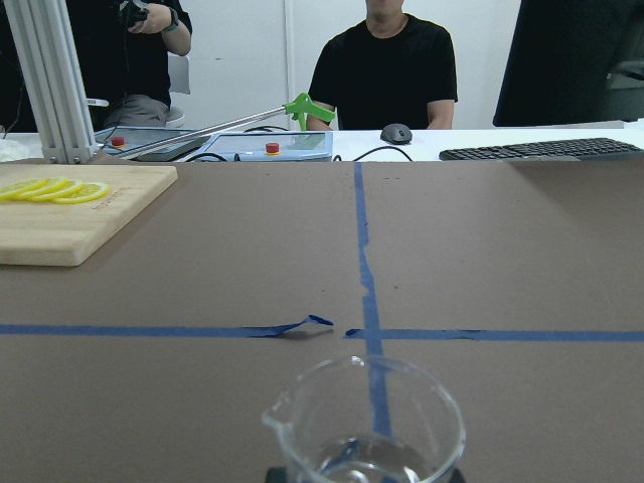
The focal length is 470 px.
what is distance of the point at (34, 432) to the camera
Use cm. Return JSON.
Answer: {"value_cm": 23.1}
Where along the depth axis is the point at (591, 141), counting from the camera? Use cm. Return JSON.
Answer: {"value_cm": 109.4}
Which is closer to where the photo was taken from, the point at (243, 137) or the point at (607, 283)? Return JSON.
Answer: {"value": "point at (607, 283)"}
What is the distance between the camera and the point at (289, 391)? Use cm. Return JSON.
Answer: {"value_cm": 24.9}
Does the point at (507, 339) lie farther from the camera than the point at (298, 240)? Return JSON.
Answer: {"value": false}
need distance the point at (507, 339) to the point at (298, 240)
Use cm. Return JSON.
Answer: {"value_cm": 20.4}
